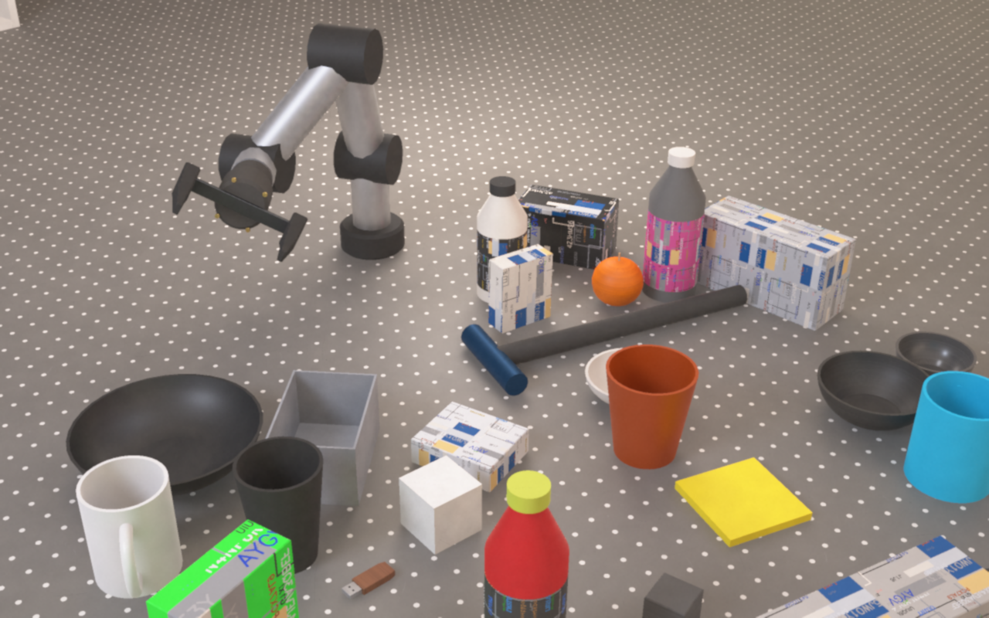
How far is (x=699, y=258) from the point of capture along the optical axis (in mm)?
1403

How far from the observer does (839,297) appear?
4.419 ft

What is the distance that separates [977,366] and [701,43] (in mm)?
1143

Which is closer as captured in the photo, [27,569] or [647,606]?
[647,606]

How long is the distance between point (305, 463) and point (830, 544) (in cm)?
46.2

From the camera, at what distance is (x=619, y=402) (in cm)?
107.4

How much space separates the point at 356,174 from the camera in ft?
4.659

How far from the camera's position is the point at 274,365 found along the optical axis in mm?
1257

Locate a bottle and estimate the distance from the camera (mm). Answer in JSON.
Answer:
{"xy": [526, 555], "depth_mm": 788}

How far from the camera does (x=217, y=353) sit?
1.276 m

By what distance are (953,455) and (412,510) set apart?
48.7 centimetres

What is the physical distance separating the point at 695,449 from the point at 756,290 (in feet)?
0.986

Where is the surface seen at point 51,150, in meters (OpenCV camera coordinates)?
(-0.674, -0.241, 1.764)

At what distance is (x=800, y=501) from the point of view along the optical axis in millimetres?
1055

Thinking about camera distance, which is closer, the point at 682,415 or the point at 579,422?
the point at 682,415

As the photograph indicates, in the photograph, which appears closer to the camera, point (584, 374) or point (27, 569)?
point (27, 569)

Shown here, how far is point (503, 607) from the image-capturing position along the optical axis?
2.657 feet

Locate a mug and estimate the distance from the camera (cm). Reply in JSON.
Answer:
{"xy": [131, 530], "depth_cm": 91.1}

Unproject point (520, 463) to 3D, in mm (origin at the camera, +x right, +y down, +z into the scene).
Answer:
(25, 149, 1112)
